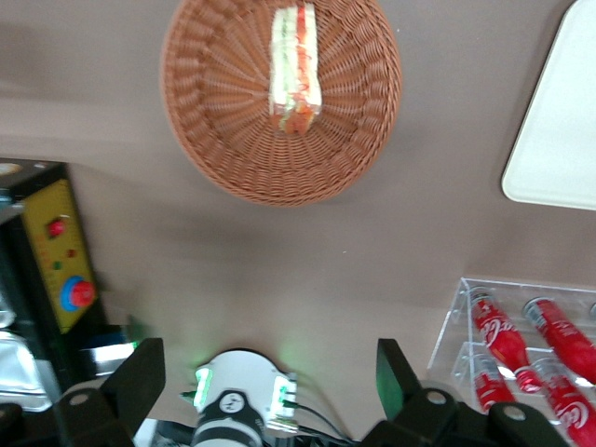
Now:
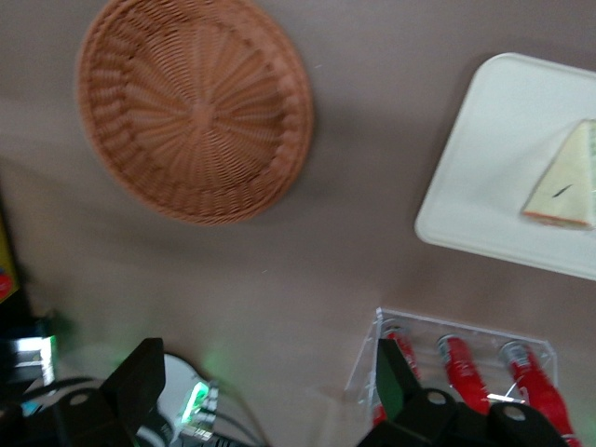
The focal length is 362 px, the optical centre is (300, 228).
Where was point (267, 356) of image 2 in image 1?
[347, 341]
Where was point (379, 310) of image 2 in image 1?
[463, 279]
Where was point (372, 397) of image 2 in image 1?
[474, 366]
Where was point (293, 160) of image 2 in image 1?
[383, 127]
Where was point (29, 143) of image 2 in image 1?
[104, 146]
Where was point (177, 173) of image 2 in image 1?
[256, 158]
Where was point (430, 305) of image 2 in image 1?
[517, 269]
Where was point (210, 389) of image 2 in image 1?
[289, 382]
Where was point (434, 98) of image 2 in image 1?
[519, 48]
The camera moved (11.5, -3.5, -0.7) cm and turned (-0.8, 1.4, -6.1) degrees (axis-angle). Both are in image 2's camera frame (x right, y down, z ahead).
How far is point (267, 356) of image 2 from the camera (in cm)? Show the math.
Match in image 1: (347, 341)
Lens distortion: small
Without the rotation = (347, 341) rotated by (0.8, -1.4, 6.1) degrees = (326, 339)
Disparity in x = 326 − 267 = 59 px
Pixels from centre = 326 − 300 = 26 px
Depth = (focal length × move right − pixels from centre × move ahead) / disparity = (362 × 11.5 − 26 × (-0.7)) / 59 = (4163 − (-18.2)) / 59 = 4181.2 / 59 = 70.9 cm
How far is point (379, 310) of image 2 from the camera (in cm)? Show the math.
Match in image 1: (463, 279)
Lens distortion: small
Without the rotation = (463, 279) rotated by (0.8, -1.4, 6.1) degrees = (446, 290)
Disparity in x = 446 − 379 = 67 px
Pixels from centre = 446 − 300 = 146 px
Depth = (focal length × move right − pixels from centre × move ahead) / disparity = (362 × 11.5 − 146 × (-0.7)) / 67 = (4163 − (-102.2)) / 67 = 4265.2 / 67 = 63.7 cm
